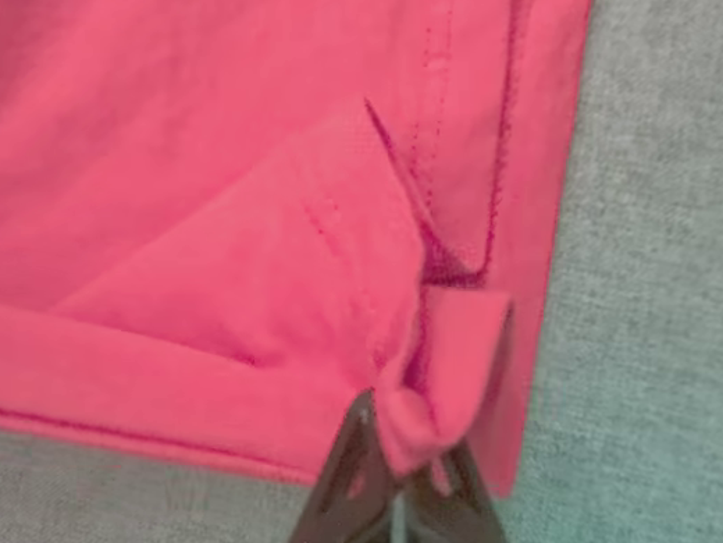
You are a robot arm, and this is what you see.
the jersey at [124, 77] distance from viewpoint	6.1 inches.
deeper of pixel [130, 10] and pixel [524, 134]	Pixel [130, 10].
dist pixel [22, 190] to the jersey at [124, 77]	1.3 inches.
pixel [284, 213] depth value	5.1 inches.
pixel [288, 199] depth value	5.2 inches.
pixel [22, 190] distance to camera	6.2 inches.
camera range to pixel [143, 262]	5.5 inches.
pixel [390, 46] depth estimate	5.7 inches.
